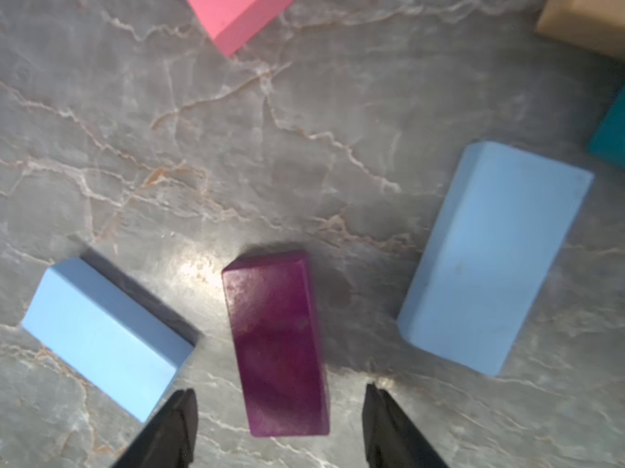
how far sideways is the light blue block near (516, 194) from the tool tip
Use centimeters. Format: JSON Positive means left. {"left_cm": -6.6}
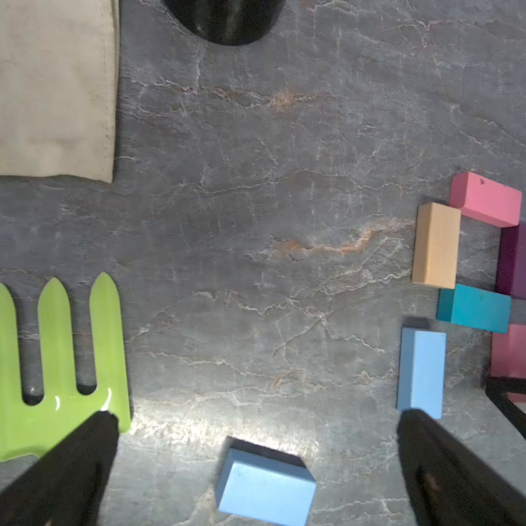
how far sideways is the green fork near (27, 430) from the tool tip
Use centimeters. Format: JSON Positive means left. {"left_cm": 12.2}
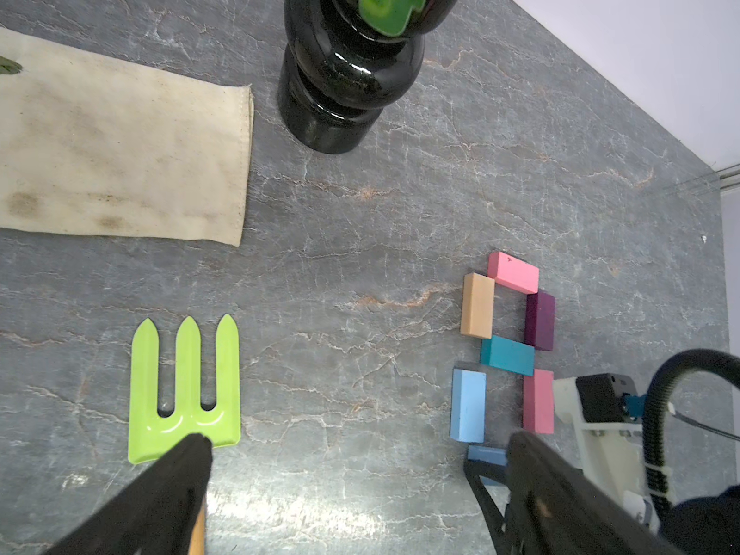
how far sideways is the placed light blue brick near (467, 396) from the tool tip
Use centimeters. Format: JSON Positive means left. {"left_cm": -11.0}
